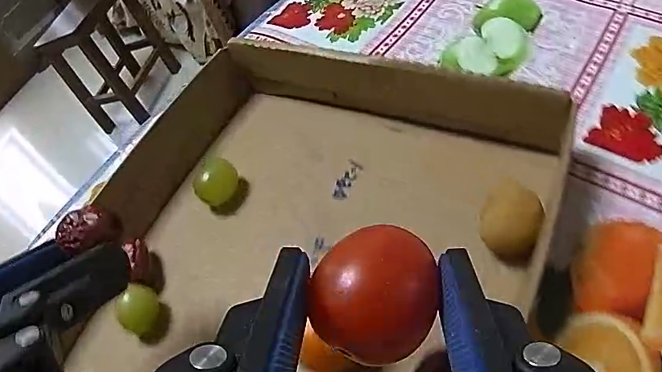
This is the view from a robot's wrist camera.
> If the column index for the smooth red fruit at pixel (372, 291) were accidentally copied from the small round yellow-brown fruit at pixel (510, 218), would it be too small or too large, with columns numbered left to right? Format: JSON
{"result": "too large"}
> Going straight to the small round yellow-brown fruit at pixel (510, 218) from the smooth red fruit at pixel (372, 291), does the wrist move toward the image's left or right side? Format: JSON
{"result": "right"}
